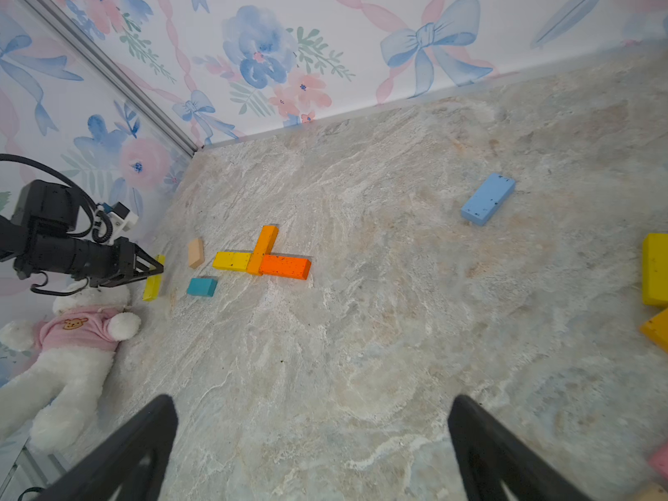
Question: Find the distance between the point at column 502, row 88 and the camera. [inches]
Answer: 17.5

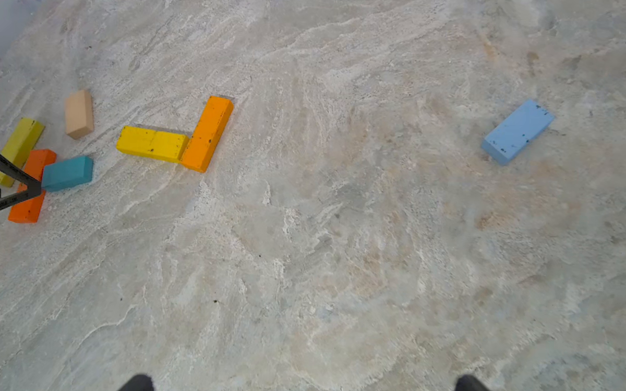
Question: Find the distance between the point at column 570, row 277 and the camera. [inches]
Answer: 12.0

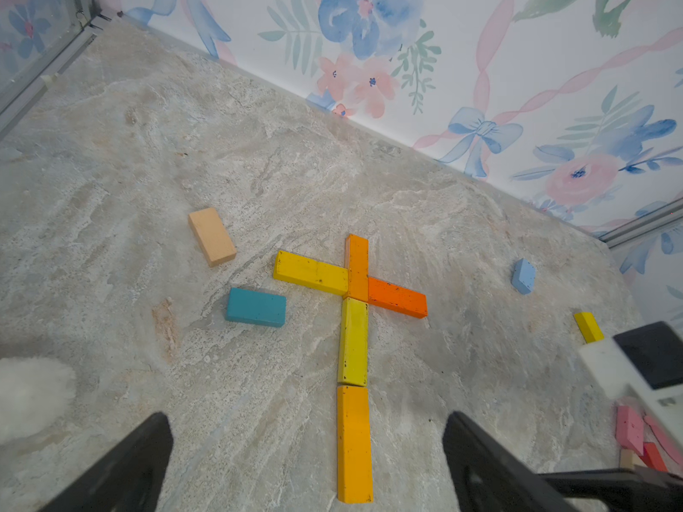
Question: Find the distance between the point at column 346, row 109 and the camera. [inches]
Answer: 21.3

